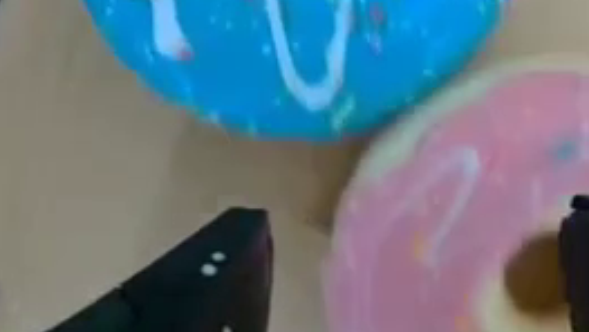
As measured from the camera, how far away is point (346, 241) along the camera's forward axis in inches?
5.13

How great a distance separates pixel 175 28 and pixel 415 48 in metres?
0.04

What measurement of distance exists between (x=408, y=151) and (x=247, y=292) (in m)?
0.05

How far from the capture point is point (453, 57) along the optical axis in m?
0.12

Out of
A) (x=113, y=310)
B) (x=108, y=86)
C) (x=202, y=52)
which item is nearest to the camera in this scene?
(x=113, y=310)

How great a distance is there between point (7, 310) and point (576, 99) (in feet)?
0.40

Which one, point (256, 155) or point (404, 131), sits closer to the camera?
point (404, 131)

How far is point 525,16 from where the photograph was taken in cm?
14.7

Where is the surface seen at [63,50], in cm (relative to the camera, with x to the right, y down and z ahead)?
(-4.8, -2.4, 15.2)

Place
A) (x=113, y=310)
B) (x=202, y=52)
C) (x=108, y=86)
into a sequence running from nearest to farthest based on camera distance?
(x=113, y=310) < (x=202, y=52) < (x=108, y=86)

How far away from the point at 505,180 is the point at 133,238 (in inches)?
3.10

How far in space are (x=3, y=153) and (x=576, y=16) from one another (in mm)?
123

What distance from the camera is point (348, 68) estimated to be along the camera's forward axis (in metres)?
0.12

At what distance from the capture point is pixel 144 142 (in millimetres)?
154

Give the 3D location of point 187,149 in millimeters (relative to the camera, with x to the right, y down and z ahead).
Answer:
(-22, -4, 154)

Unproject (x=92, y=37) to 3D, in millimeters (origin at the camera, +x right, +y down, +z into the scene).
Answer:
(-42, -27, 151)

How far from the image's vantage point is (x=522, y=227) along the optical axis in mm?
124

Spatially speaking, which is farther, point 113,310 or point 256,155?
point 256,155

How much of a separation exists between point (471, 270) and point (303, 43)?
0.05 meters

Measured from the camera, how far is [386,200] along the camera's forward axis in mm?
125

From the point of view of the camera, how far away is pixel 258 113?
125 millimetres

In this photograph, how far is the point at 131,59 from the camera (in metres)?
0.12
